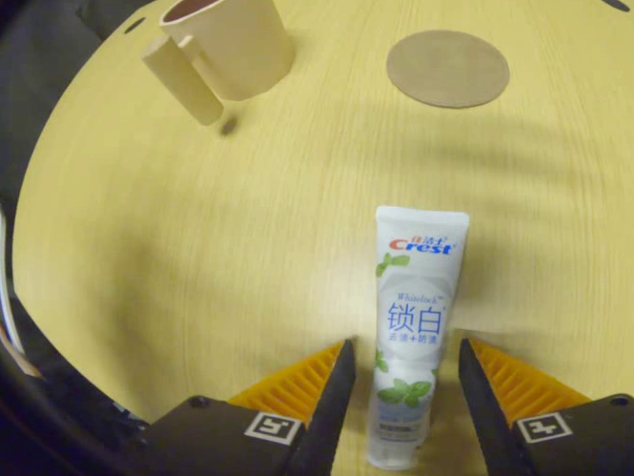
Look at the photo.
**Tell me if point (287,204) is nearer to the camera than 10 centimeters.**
No.

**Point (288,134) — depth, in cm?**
19.2 centimeters.

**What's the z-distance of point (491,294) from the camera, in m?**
0.136 meters.

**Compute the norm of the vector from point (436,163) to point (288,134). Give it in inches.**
3.9 inches.

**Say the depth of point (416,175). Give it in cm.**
16.1 centimeters.

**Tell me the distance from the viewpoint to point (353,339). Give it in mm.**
156 millimeters.

